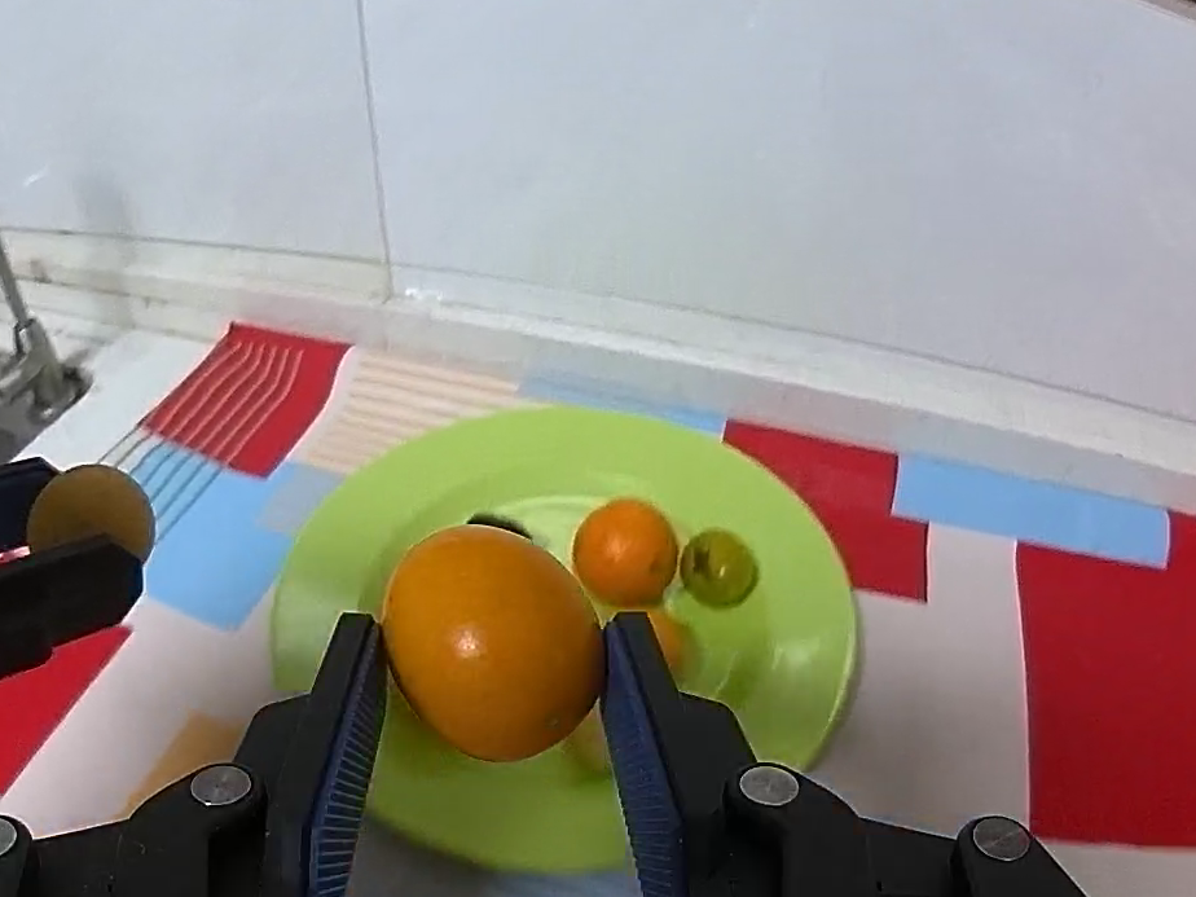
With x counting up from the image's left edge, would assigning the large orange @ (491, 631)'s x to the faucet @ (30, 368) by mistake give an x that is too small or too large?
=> too large
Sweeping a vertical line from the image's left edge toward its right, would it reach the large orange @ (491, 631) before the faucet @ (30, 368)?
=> no
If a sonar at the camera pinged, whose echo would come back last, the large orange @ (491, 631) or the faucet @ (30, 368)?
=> the faucet
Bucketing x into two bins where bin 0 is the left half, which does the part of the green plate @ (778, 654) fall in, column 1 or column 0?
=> column 1
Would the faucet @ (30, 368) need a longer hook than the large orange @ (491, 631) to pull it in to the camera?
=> yes
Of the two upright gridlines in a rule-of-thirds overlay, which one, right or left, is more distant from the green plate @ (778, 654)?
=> left
